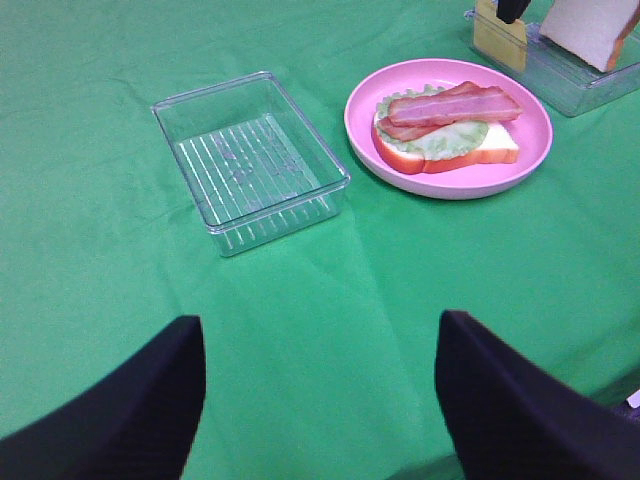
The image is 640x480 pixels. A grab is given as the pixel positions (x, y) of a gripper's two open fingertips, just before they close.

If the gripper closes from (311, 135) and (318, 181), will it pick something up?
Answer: No

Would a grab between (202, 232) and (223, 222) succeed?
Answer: No

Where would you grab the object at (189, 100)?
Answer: [[278, 147], [324, 130]]

